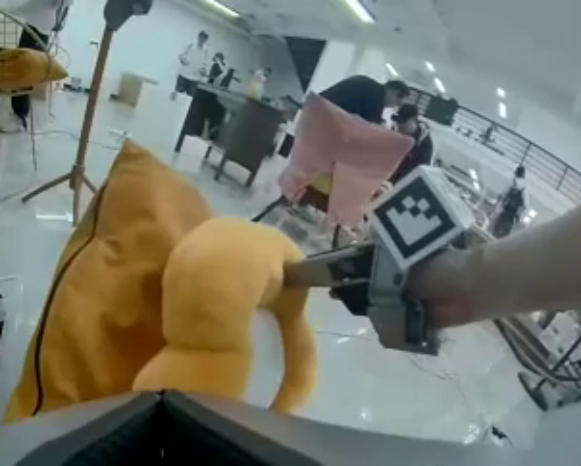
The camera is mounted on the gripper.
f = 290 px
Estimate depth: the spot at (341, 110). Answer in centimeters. Maybe 155.8 cm.
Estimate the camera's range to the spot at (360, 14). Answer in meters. I'd estimate 3.830 m.
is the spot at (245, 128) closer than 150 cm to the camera no
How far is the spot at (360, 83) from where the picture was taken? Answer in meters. That's 2.254 m.
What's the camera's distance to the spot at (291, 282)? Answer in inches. Roughly 12.4 in from the viewpoint.
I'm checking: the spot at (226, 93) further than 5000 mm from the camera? no
